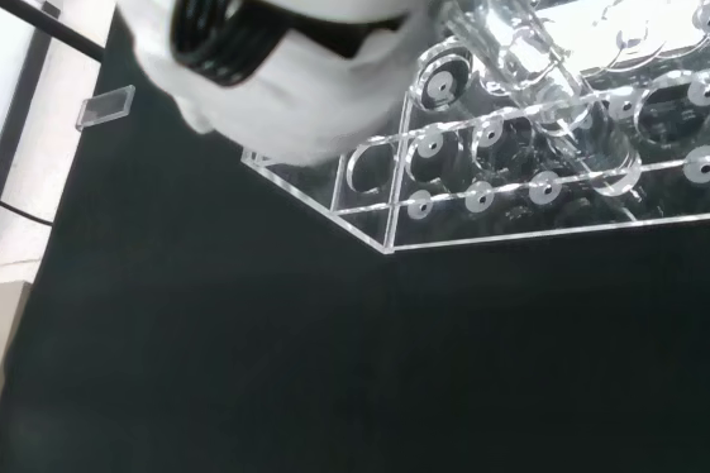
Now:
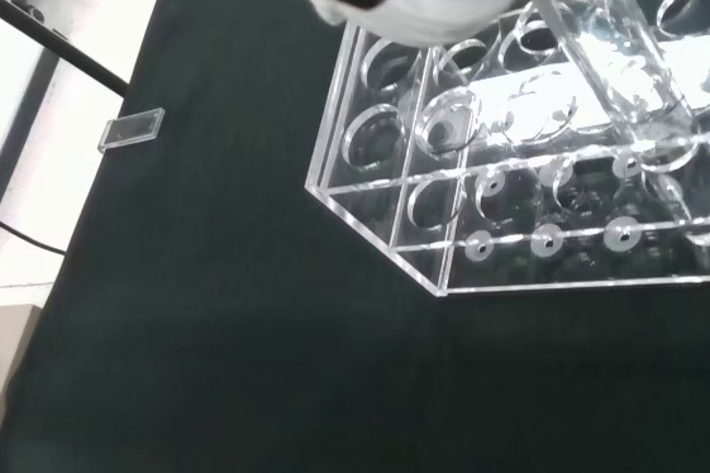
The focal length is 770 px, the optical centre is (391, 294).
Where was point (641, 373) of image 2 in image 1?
[560, 316]
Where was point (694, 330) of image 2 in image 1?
[606, 274]
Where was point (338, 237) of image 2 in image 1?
[296, 202]
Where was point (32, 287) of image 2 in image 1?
hidden
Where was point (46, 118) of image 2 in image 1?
[44, 93]
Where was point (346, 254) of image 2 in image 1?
[303, 219]
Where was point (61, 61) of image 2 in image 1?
[52, 37]
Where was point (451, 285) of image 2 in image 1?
[397, 242]
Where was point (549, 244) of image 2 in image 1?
[482, 200]
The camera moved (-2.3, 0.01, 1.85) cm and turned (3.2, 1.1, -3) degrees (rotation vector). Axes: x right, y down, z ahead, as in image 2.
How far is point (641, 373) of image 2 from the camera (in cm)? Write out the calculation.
Match in image 1: (560, 316)
Lens distortion: small
Corrected for the turn = (560, 316) rotated by (-3.2, -1.1, 3) degrees = (543, 367)
Parallax in x = 543 - 641 = -98 px
Pixels from centre = 543 - 391 = 152 px
Depth = (focal length * move right - pixels from centre * move ahead) / parallax = (770 * (-2.3) - 152 * 1.85) / (-98) = (-1771 - 281.2) / (-98) = -2052.2 / (-98) = 20.9 cm
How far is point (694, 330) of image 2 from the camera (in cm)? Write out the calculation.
Match in image 1: (606, 274)
Lens distortion: small
Corrected for the turn = (606, 274) rotated by (-3.2, -1.1, 3) degrees = (590, 328)
Parallax in x = 590 - 694 = -104 px
Pixels from centre = 590 - 391 = 199 px
Depth = (focal length * move right - pixels from centre * move ahead) / parallax = (770 * (-2.3) - 199 * 1.85) / (-104) = (-1771 - 368.15) / (-104) = -2139.15 / (-104) = 20.6 cm
